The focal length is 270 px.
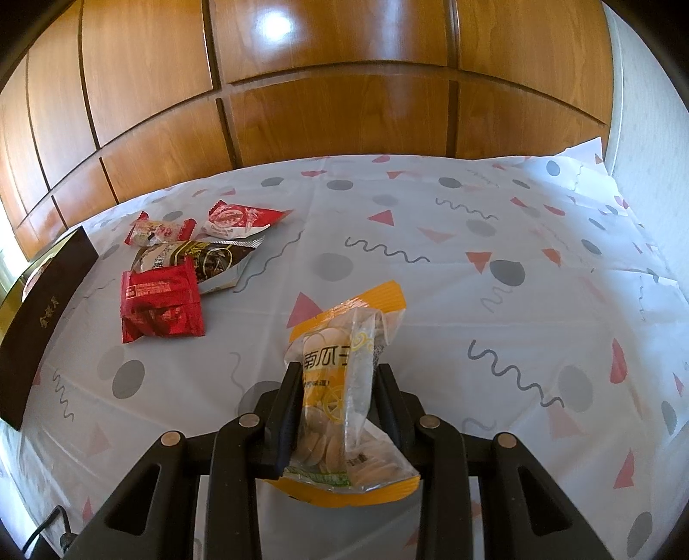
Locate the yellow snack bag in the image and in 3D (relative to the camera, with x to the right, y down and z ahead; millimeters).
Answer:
[345, 379], at (2, 27, 87)

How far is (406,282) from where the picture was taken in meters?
0.17

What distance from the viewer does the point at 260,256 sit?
0.21m

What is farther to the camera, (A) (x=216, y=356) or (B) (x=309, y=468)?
(A) (x=216, y=356)

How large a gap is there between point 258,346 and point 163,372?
66 millimetres

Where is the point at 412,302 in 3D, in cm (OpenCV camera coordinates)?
(4.5, 0.1, 15.9)

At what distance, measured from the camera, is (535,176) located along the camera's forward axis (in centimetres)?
32.6

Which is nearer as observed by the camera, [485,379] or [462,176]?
[485,379]

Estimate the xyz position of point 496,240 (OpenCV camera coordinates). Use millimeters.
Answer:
(141, -53, 201)

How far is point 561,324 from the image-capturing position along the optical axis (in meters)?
0.13

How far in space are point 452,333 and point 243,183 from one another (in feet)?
1.12

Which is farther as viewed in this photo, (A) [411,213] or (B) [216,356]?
(A) [411,213]

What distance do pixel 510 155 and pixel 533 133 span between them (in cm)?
7.3

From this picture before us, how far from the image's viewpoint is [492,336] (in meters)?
0.14

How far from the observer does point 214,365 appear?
0.447ft

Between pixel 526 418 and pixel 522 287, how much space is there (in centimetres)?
10.0

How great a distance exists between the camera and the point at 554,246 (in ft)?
0.63

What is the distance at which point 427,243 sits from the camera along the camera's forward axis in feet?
0.67
